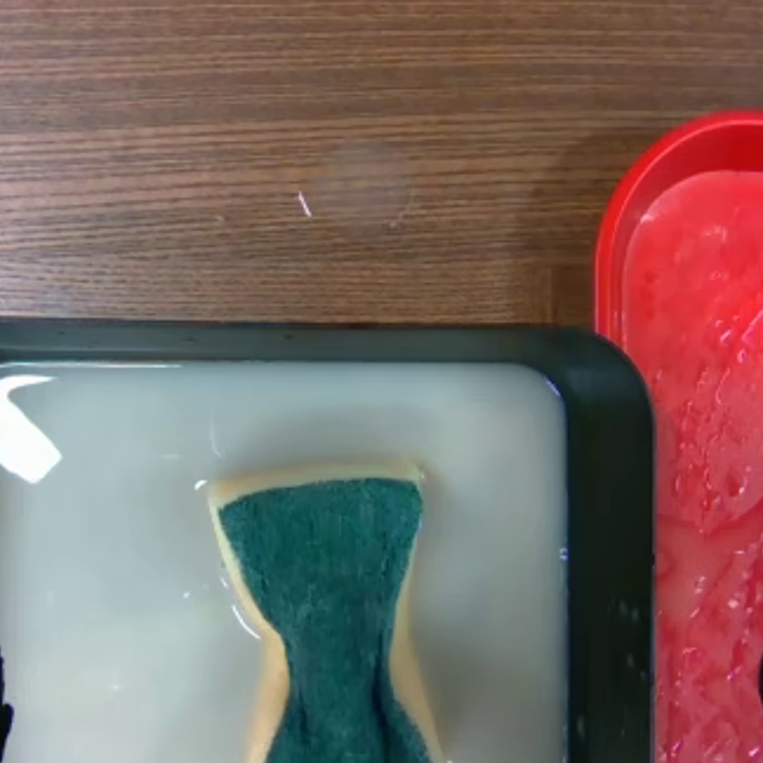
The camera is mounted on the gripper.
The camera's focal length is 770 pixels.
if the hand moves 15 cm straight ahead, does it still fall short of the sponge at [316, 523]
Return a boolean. false
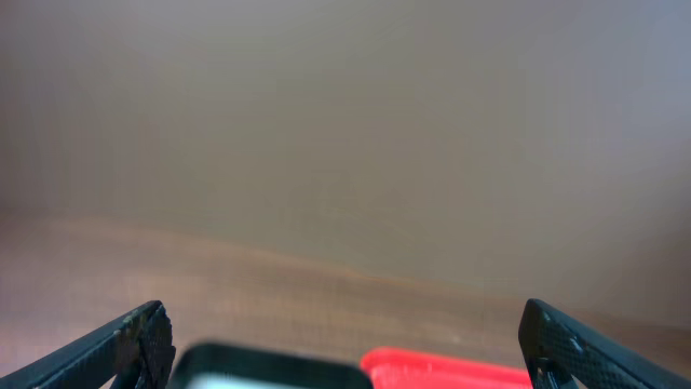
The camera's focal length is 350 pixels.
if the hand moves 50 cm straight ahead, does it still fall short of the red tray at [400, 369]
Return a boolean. false
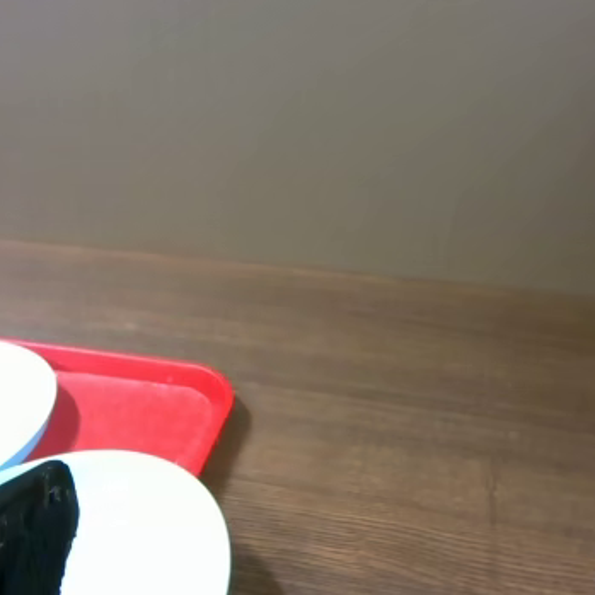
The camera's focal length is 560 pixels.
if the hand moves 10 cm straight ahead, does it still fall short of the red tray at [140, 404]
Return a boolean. true
